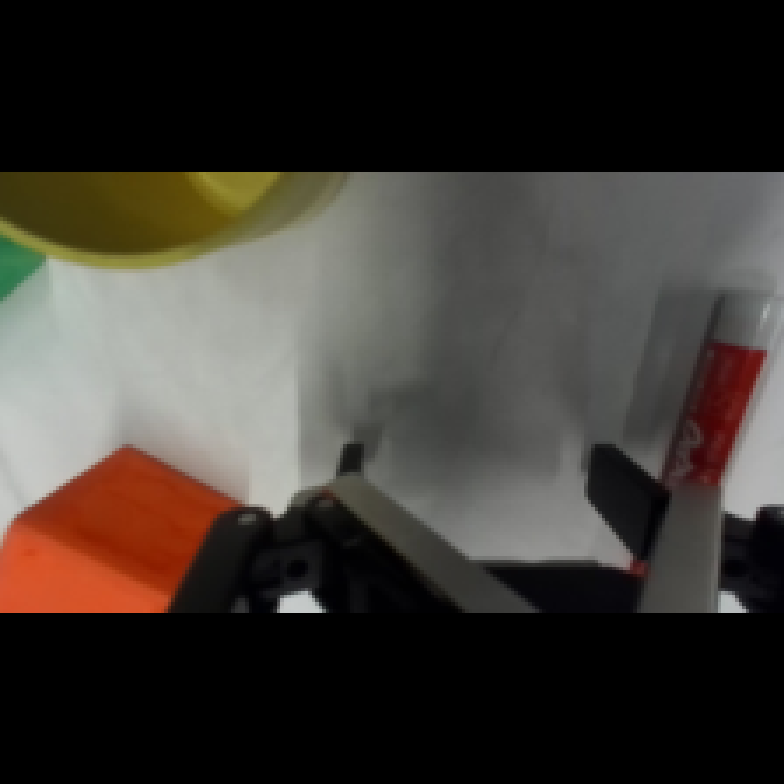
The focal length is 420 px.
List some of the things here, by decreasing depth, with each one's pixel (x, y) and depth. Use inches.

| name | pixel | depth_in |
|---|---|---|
| green block | [19, 264] | 5.5 |
| red marker | [747, 327] | 5.3 |
| orange block | [120, 537] | 5.2 |

